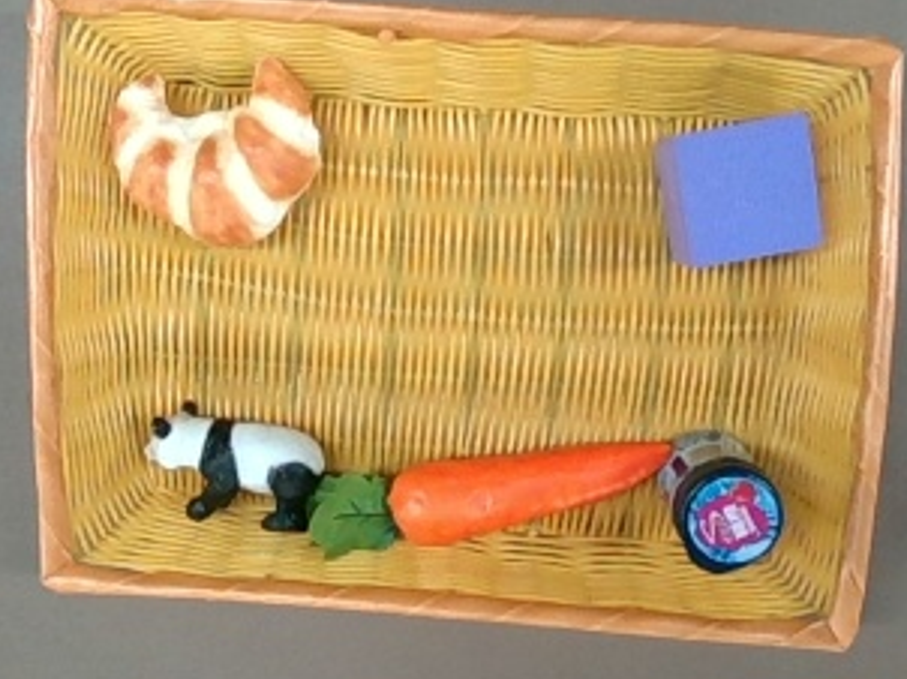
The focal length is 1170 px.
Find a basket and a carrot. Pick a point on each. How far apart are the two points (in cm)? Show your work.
Basket: at (473, 289), depth ≈ 59.5 cm
Carrot: at (445, 500), depth ≈ 58.0 cm
Offset in the image plane ≈ 10.6 cm
Depth offset = 59.5 − 58.0 = 1.5 cm
Straight-line distance = √(offset in the image plane² + depth offset²) = √(10.6² + 1.5²) = 10.7 cm
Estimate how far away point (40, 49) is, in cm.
53.0
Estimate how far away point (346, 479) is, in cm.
58.5
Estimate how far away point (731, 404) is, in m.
0.595
